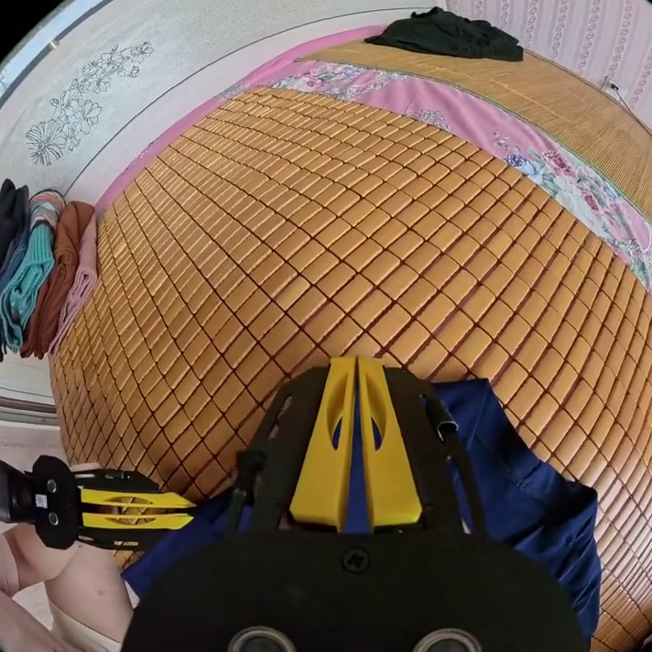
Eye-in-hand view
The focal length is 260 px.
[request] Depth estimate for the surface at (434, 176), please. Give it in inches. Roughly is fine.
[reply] Depth: 11 in.
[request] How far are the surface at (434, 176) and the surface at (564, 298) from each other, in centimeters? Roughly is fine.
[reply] Roughly 21 cm in a straight line.
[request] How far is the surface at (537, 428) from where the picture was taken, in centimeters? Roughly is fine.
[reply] Somewhere near 17 cm.
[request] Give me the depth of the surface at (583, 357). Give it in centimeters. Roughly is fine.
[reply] 18 cm or so.
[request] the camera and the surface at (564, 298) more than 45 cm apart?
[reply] No.
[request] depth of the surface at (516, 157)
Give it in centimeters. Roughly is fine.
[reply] It's 27 cm away.
